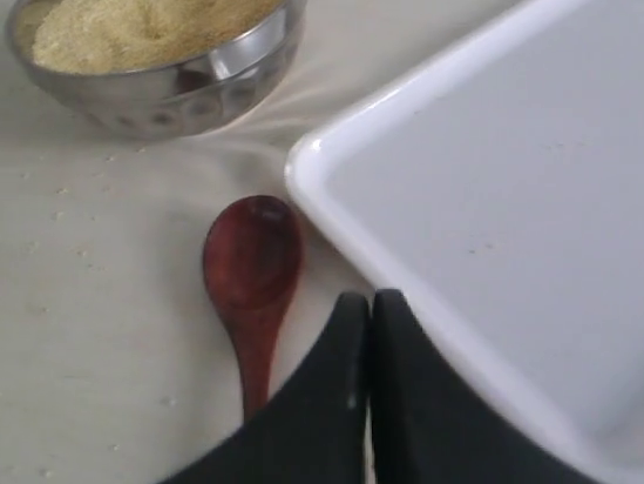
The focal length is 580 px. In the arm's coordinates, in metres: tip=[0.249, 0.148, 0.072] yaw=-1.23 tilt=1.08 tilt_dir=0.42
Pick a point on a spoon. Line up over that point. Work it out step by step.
Spoon: pixel (253, 240)
Where the gripper would land: (405, 458)
Error right in the picture ≈ -0.058 m
Error up in the picture ≈ 0.080 m
Picture right, in the arm's axes = (cos(yaw), sin(yaw)) = (cos(-1.23), sin(-1.23)) = (0.334, -0.942)
Picture up, in the arm's axes = (-sin(yaw), cos(yaw)) = (0.942, 0.334)
Move = error right × picture right + error up × picture up = -0.058 × (0.334, -0.942) + 0.080 × (0.942, 0.334) = (0.056, 0.081) m
New position = tip + move = (0.249, 0.148) + (0.056, 0.081) = (0.305, 0.229) m
Distance to move = √(0.056² + 0.081²) = 0.098 m
Lined up before moving (within 0.02 m)? 0.098 ≥ 0.02, so no
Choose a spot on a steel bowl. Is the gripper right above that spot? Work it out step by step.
Steel bowl: pixel (194, 95)
Where the gripper would land: (405, 458)
Error right in the picture ≈ -0.080 m
Error up in the picture ≈ 0.132 m
Picture right, in the arm's axes = (cos(yaw), sin(yaw)) = (cos(-1.23), sin(-1.23)) = (0.334, -0.942)
Picture up, in the arm's axes = (-sin(yaw), cos(yaw)) = (0.942, 0.334)
Move = error right × picture right + error up × picture up = -0.080 × (0.334, -0.942) + 0.132 × (0.942, 0.334) = (0.098, 0.119) m
New position = tip + move = (0.249, 0.148) + (0.098, 0.119) = (0.347, 0.267) m
Distance to move = √(0.098² + 0.119²) = 0.154 m
Lined up (within 0.02 m)? 0.154 ≥ 0.02, so no
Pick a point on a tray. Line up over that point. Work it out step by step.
Tray: pixel (546, 183)
Where the gripper would land: (405, 458)
Error right in the picture ≈ 0.066 m
Error up in the picture ≈ 0.112 m
Picture right, in the arm's axes = (cos(yaw), sin(yaw)) = (cos(-1.23), sin(-1.23)) = (0.334, -0.942)
Picture up, in the arm's axes = (-sin(yaw), cos(yaw)) = (0.942, 0.334)
Move = error right × picture right + error up × picture up = 0.066 × (0.334, -0.942) + 0.112 × (0.942, 0.334) = (0.128, -0.025) m
New position = tip + move = (0.249, 0.148) + (0.128, -0.025) = (0.377, 0.123) m
Distance to move = √(0.128² + (-0.025)²) = 0.130 m
Lined up before moving (within 0.02 m)? 0.130 ≥ 0.02, so no
